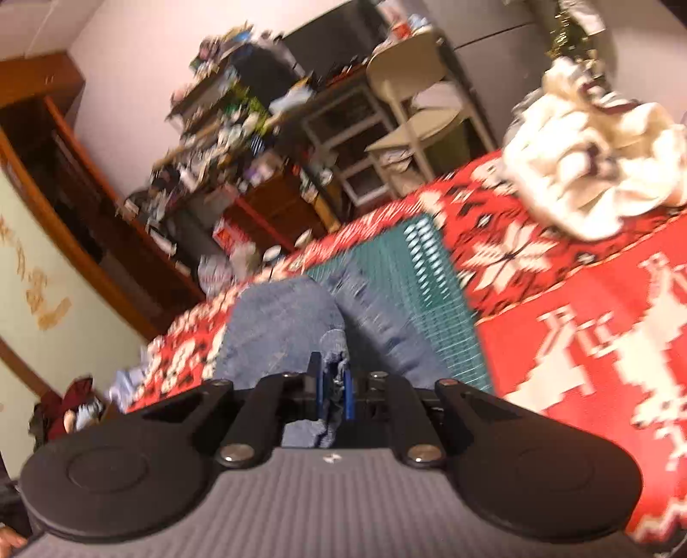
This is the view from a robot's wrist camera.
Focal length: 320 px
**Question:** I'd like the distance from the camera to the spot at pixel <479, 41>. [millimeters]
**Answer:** Close to 1034 mm.

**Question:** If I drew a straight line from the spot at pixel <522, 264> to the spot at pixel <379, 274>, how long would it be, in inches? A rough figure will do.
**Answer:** ~7 in

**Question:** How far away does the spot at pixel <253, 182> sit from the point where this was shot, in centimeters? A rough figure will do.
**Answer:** It's 183 cm away.

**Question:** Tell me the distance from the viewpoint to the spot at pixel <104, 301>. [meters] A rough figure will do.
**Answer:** Around 1.56 m.

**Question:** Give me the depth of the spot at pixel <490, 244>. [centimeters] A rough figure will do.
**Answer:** Looks like 31 cm.

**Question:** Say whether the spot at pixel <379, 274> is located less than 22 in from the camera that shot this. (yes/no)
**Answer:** yes

